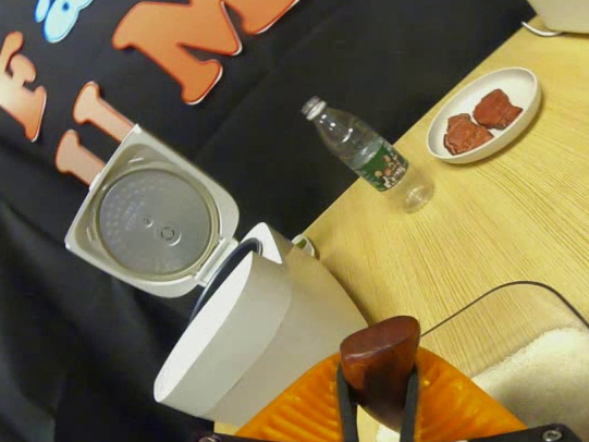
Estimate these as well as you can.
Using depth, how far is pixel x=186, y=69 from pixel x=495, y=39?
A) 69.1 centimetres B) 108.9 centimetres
A
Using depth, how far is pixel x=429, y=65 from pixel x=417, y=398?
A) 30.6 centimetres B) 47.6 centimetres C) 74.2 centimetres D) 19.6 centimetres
C
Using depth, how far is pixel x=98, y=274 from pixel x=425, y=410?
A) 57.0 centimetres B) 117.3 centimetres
B
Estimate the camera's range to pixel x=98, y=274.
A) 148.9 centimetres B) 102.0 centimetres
B
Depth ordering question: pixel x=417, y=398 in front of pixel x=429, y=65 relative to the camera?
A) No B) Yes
B
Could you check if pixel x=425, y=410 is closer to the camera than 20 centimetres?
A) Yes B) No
A
